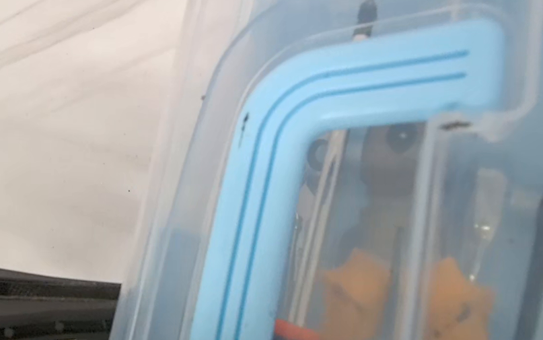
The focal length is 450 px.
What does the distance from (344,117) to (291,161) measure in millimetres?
15

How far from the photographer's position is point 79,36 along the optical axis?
313 millimetres

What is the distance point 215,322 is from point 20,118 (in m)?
0.285

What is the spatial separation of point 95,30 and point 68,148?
8.3 cm

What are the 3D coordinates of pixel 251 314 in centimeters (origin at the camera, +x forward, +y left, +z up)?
(9.7, 0.5, -2.9)

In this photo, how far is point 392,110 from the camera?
0.337 ft

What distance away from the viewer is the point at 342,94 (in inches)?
4.14

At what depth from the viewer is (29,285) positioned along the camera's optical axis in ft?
0.486

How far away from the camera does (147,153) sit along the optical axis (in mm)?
268

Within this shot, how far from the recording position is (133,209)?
0.851ft

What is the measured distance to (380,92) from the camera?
10.3cm

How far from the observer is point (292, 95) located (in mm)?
107

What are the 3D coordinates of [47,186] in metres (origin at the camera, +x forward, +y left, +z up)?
(0.285, 0.154, -0.011)

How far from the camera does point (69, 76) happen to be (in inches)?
12.02

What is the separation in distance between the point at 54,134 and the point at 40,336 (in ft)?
0.659

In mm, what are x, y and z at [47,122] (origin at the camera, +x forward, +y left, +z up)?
(301, 162, 32)
